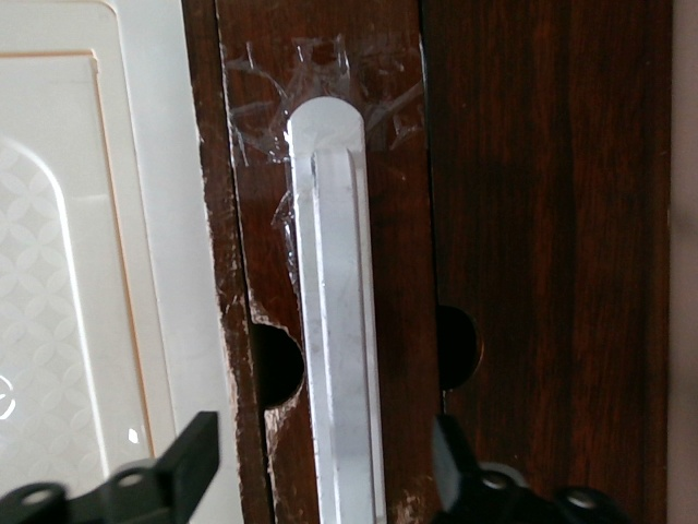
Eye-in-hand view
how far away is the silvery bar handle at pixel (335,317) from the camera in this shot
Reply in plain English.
The silvery bar handle at pixel (335,317) sits about 16.6cm away.
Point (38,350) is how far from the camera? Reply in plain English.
Point (38,350) sits about 19.2cm away.
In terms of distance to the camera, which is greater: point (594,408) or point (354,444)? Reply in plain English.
That's point (594,408).
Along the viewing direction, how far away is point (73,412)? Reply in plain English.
Looks like 19.7cm.
